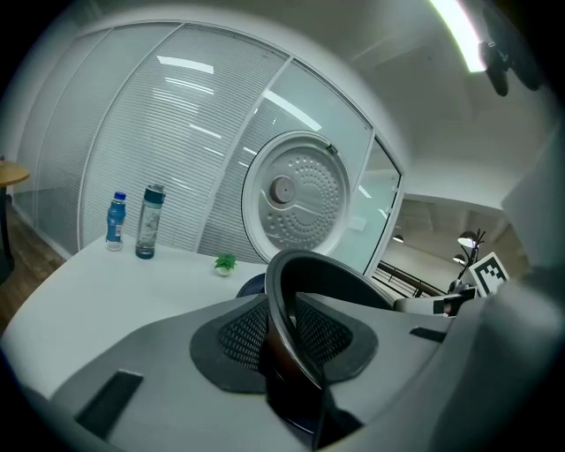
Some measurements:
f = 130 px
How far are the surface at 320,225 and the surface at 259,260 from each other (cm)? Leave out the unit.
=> 81.8
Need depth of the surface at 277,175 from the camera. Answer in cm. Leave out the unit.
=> 20.3
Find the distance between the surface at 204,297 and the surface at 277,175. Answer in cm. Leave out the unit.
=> 39.2
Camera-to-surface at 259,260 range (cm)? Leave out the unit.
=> 101.5
